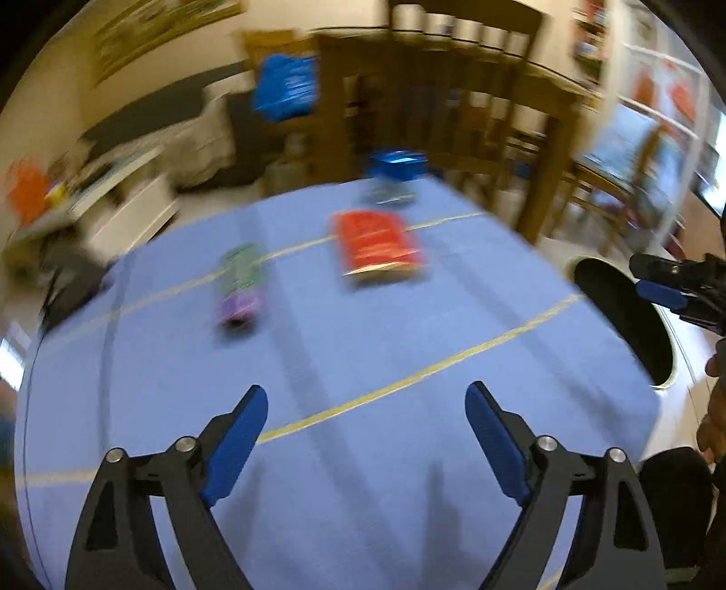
Along the viewing direction, how far away is pixel <242, 514> in millimetres?
104
Can you estimate how far the blue cloth @ <363, 363> is from pixel <281, 268> in millimetres?
112
how far away is pixel <435, 314> from pixel <242, 514>
Use millimetres.
176
